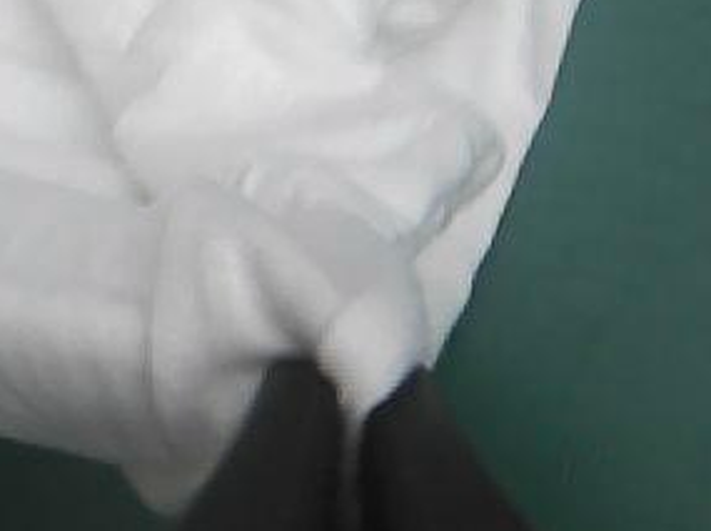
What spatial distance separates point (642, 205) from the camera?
0.26 m

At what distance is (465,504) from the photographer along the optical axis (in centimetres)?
9.3

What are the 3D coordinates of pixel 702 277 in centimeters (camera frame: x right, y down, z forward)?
(7.1, 0.2, 25.7)

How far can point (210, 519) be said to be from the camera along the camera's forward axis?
90mm

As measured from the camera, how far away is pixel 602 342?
25.8cm

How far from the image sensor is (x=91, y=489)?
258mm

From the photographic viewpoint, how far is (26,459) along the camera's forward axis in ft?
0.85

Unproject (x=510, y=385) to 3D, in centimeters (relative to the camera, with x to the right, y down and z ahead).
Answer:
(3.2, 2.4, 25.8)

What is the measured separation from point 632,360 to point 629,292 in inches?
0.54

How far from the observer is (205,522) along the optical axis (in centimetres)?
9.0

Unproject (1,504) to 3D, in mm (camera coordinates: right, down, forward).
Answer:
(-73, 49, 260)

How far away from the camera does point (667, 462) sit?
0.26 m

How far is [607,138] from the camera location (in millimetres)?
261
